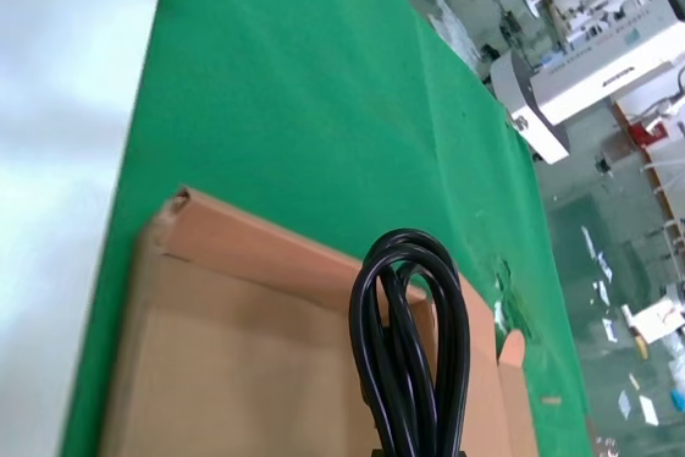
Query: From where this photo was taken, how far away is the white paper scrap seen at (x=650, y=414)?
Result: Approximately 330.6cm.
